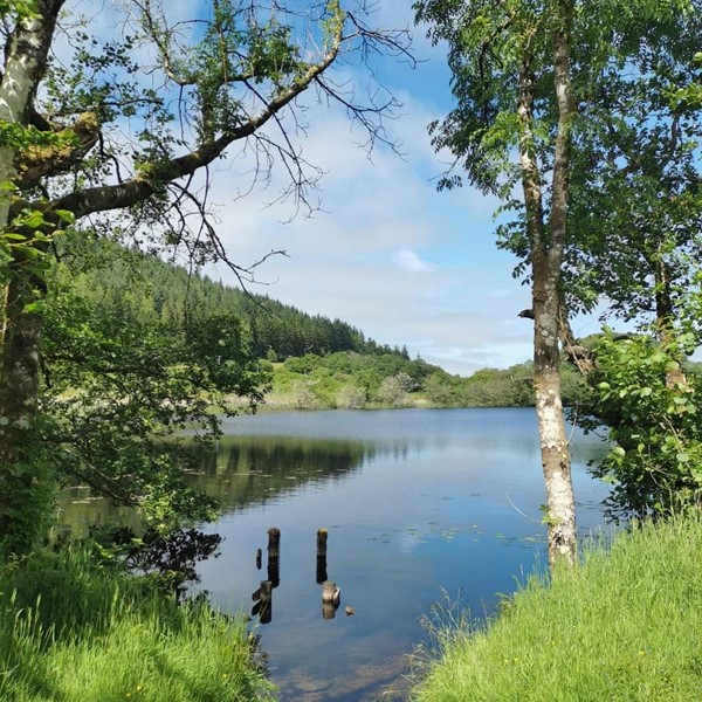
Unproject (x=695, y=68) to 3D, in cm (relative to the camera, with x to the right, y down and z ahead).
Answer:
(780, -640, 1273)

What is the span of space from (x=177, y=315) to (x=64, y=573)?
703cm

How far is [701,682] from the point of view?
3.96 metres

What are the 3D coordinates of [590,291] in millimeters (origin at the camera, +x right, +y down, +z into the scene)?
(4222, -1043, 9914)

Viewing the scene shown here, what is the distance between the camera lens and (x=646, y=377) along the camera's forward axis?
27.3 ft

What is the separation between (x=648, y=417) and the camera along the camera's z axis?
337 inches

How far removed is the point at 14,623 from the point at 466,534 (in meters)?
21.5

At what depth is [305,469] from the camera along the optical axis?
41.5 meters

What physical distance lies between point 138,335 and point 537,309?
7.54 meters

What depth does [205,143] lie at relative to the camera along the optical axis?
9.34 metres

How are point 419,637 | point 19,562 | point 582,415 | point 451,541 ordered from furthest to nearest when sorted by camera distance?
point 451,541 > point 419,637 > point 582,415 > point 19,562

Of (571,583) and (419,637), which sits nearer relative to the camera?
(571,583)

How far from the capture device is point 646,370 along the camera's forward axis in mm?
8227

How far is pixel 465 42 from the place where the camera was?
976cm

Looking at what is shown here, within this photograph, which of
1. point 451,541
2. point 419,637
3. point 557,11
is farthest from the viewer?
point 451,541

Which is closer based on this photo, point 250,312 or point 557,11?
point 557,11

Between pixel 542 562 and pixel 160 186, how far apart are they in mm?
16495

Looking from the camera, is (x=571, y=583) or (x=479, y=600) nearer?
(x=571, y=583)

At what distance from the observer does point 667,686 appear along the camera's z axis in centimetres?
398

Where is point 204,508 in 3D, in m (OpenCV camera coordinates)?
(-2.78, 2.98, 10.65)

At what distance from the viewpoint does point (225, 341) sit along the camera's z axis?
11461 millimetres

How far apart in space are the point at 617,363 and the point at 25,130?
7918 millimetres

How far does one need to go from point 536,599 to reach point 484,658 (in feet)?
3.29
